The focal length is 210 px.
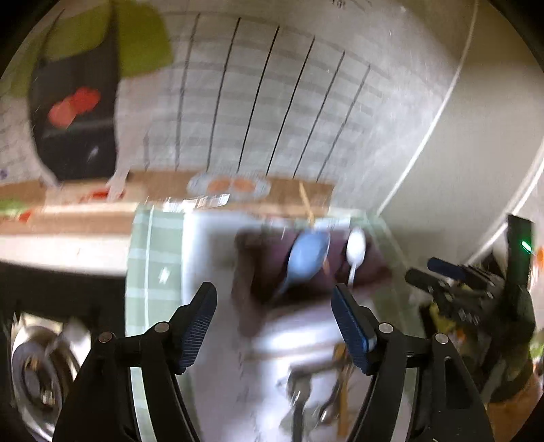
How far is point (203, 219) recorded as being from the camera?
285 millimetres

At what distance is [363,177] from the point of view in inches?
12.76

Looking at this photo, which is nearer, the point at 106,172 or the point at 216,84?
the point at 216,84

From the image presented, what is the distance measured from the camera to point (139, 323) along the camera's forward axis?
0.639 feet

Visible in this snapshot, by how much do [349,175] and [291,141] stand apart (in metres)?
0.12

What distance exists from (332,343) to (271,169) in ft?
0.85

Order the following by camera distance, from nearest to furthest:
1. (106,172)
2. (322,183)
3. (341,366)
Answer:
1. (106,172)
2. (341,366)
3. (322,183)

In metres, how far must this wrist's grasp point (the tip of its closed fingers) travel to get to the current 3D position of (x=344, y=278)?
0.15

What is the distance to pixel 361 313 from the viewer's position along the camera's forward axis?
0.271ft

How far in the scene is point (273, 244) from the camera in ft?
0.73

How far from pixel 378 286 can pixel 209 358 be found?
214 mm

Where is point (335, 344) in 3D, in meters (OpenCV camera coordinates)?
(0.089, 0.163, 0.256)

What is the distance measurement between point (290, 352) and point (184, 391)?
0.467 ft

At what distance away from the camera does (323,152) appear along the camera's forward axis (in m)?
0.27

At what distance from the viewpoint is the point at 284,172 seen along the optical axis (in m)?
0.28

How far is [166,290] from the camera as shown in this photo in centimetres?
23.2

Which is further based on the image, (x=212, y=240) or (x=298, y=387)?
(x=212, y=240)

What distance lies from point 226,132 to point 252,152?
0.04 m

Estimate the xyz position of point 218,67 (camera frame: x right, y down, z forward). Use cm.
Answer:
(-5.4, -16.3, 15.9)

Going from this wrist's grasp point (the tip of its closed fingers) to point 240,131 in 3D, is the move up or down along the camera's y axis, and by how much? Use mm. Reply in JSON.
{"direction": "up", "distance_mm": 149}

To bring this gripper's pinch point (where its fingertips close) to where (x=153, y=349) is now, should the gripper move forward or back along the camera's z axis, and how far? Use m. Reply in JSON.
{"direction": "back", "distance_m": 0.073}

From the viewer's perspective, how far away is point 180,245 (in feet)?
0.86

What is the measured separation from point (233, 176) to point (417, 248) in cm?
33.9

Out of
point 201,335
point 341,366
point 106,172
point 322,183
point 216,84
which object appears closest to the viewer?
point 201,335

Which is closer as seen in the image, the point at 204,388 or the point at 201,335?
the point at 201,335

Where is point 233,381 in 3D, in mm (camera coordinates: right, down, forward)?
(-46, 176, 192)

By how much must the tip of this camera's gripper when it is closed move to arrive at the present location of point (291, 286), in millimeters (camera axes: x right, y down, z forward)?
(20, 25, 83)
